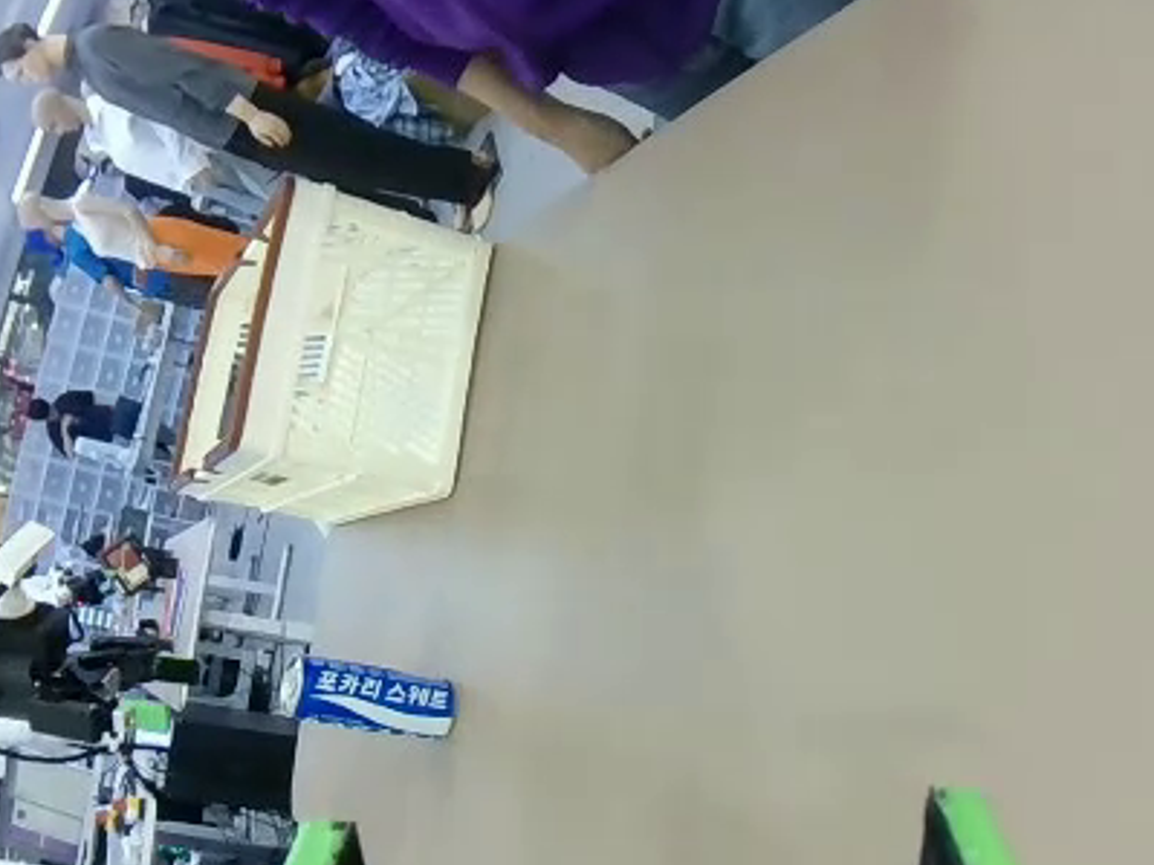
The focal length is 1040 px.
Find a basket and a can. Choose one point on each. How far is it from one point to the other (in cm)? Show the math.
Basket: pixel (345, 345), depth ≈ 88.1 cm
Can: pixel (380, 698), depth ≈ 82.1 cm
Offset across the image ≈ 29.7 cm
Depth offset = 88.1 - 82.1 = 6.0 cm
Straight-line distance = sqrt(offset across the image^2 + depth offset^2) = sqrt(29.7^2 + 6.0^2) = 30.3 cm
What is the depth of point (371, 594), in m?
1.06
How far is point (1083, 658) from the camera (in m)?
0.36
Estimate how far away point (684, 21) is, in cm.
77.0
